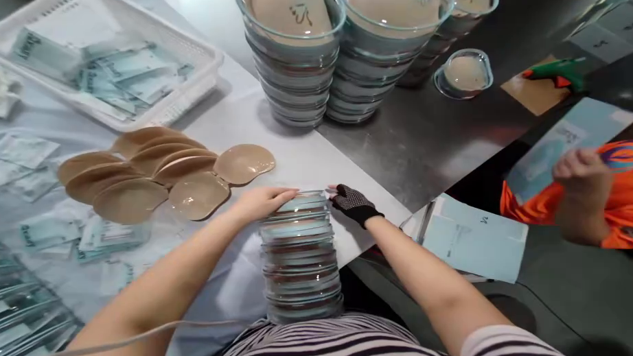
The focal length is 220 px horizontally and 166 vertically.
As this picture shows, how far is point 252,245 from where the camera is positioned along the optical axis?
51.9 cm

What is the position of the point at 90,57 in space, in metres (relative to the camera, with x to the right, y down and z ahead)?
(-0.519, -0.362, 0.541)

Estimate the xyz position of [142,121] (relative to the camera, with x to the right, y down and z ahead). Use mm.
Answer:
(-359, -150, 469)

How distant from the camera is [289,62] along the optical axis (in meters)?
0.373

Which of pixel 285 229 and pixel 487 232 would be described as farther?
pixel 487 232

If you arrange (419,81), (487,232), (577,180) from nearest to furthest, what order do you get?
(577,180), (487,232), (419,81)

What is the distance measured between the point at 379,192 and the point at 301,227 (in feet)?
0.821

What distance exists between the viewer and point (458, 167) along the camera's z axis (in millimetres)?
635

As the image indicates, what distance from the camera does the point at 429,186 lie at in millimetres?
595

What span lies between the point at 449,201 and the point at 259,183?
0.508 metres

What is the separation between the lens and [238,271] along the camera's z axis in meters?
0.503

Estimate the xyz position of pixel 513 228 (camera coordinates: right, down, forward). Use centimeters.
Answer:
(54.1, 18.6, 57.3)

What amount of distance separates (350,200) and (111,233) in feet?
1.838

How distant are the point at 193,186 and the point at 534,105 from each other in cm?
101.1

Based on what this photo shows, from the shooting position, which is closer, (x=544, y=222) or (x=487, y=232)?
(x=487, y=232)

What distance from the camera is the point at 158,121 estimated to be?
51.7cm

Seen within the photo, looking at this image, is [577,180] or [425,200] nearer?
[577,180]

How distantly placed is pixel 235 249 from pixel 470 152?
776mm

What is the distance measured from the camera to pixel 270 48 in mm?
346

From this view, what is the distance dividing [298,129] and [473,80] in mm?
510

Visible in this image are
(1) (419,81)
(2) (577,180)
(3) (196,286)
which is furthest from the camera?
(1) (419,81)

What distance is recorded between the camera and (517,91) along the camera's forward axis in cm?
69.0

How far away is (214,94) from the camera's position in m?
0.608
